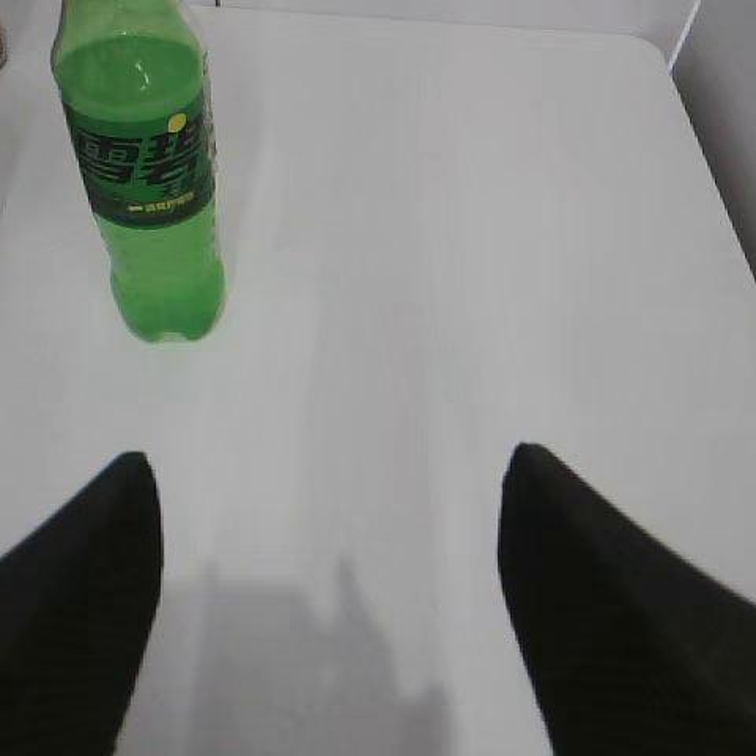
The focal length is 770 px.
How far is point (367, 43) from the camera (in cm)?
60.1
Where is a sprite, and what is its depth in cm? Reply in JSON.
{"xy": [128, 55], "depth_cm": 28.3}
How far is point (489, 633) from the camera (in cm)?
33.1
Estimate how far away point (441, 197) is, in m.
0.497
